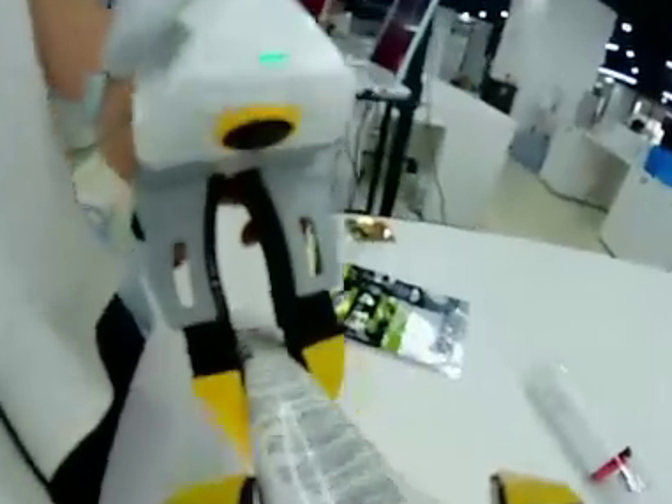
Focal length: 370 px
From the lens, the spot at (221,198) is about 161 mm away.
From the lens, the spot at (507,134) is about 1822 mm away.
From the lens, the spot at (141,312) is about 341 mm away.
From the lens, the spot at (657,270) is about 620 mm away.
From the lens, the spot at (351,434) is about 118 mm away.
